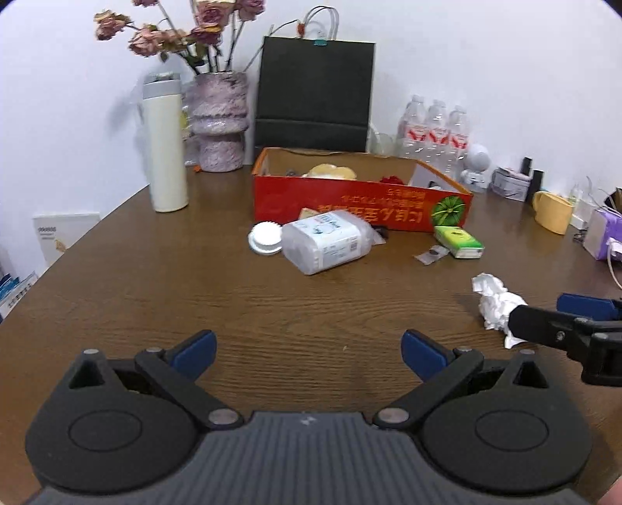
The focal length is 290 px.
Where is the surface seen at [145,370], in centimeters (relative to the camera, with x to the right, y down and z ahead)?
(-5.1, 3.4, 7.6)

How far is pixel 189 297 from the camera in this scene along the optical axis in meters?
0.26

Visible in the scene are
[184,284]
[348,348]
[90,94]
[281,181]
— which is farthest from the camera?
[90,94]

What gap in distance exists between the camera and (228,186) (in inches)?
21.53

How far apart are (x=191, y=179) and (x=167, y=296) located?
0.41 m

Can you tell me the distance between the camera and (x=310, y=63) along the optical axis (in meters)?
0.52

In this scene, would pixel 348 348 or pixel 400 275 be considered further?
pixel 400 275

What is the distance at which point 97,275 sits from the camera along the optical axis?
27.5 centimetres

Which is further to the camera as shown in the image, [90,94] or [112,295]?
[90,94]

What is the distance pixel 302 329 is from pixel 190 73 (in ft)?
2.33

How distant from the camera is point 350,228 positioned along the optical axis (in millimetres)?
305

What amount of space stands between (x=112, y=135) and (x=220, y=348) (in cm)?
81.3

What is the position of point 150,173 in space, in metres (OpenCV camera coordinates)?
(-0.251, -0.138, 0.394)

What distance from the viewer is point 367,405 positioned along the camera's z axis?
17.8 cm

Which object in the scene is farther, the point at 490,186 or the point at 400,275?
the point at 490,186

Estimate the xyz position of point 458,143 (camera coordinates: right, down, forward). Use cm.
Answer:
(38.9, -30.8, 64.7)

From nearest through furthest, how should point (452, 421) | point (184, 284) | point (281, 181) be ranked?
1. point (452, 421)
2. point (184, 284)
3. point (281, 181)

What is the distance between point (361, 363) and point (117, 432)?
190 mm

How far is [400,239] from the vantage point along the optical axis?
389 millimetres

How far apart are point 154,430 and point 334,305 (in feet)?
0.74

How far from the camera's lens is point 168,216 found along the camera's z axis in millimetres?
414

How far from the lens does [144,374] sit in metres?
0.08

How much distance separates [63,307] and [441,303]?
401mm
